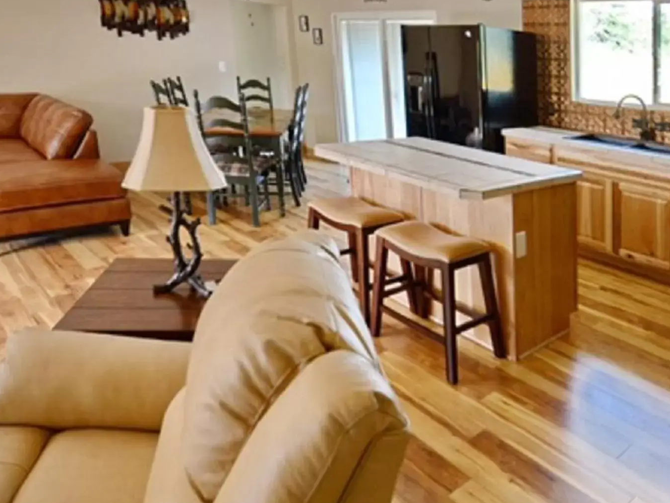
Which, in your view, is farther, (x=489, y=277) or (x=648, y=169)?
(x=648, y=169)

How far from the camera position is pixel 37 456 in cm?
198

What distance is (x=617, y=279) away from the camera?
472 cm

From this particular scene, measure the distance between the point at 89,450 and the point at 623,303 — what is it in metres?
3.22

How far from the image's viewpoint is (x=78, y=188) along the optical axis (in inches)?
228

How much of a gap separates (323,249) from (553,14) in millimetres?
4357

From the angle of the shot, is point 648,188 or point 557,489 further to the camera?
point 648,188

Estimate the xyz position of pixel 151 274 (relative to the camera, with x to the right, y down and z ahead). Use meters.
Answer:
(-0.73, 0.09, 3.15)

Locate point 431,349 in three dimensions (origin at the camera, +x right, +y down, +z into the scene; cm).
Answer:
(46, 47, 380)

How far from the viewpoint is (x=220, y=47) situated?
8.95 metres

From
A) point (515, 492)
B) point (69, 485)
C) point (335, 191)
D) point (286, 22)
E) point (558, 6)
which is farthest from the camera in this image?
point (286, 22)

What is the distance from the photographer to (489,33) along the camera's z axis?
17.6ft

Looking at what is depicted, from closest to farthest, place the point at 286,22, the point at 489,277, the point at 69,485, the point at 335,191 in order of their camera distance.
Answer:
the point at 69,485
the point at 489,277
the point at 335,191
the point at 286,22

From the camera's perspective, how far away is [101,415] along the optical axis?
2069 mm

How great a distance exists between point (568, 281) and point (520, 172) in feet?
1.99

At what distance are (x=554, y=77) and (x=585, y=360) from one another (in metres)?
2.72

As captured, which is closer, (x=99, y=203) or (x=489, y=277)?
(x=489, y=277)

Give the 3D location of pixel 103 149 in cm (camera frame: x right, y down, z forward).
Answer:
(-246, -108, 851)

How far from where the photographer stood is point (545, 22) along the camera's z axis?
569 cm

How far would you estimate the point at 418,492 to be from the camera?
2625mm

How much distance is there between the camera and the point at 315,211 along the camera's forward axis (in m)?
4.23

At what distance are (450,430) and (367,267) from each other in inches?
45.0

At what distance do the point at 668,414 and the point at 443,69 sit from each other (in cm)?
323
